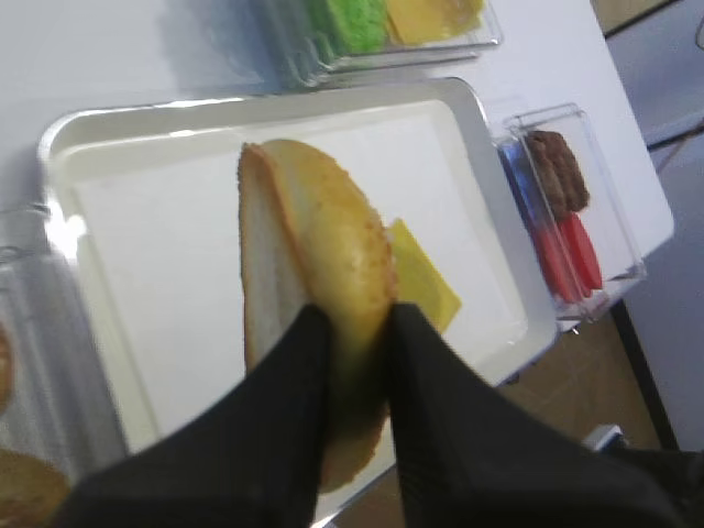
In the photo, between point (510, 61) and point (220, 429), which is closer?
point (220, 429)

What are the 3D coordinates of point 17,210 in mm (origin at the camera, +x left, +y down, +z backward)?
(165, -14, -267)

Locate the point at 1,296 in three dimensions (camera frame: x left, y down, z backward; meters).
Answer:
(0.165, 0.027, -0.254)

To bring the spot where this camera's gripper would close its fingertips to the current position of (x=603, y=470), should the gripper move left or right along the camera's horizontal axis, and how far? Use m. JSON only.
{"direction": "right", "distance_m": 0.025}

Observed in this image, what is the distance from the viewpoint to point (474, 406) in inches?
2.99

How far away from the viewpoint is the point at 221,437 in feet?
0.219

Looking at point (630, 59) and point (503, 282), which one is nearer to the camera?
point (503, 282)

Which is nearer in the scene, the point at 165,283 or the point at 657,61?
the point at 165,283

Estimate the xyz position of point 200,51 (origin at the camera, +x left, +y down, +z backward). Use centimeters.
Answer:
(9.8, -12.1, -35.0)

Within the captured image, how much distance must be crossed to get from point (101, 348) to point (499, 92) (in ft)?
1.440

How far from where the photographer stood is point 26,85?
28.3 centimetres

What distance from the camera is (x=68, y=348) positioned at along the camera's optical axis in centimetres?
26.6

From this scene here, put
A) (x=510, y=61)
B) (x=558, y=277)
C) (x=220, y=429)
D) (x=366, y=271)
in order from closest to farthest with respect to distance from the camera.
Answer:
(x=220, y=429), (x=366, y=271), (x=558, y=277), (x=510, y=61)

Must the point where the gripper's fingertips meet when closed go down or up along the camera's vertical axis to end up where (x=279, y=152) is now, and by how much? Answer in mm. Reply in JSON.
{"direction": "up", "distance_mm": 49}

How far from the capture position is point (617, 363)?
6.278 ft

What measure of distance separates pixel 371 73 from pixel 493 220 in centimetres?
18.9

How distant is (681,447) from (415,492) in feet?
7.375

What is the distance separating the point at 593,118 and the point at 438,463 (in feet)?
2.225

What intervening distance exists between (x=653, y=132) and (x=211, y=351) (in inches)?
43.78

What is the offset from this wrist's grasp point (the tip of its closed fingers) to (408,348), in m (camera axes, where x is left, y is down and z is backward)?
(-0.009, -0.009, 0.026)

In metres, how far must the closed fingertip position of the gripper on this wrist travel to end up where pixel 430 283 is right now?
0.249

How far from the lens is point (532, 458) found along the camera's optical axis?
0.199ft

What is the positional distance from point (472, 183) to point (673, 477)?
336 mm

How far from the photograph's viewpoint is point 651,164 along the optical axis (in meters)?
0.724

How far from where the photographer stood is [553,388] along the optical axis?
1.677 metres

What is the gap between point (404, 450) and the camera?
0.097m

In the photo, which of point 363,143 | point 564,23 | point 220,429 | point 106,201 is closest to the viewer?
point 220,429
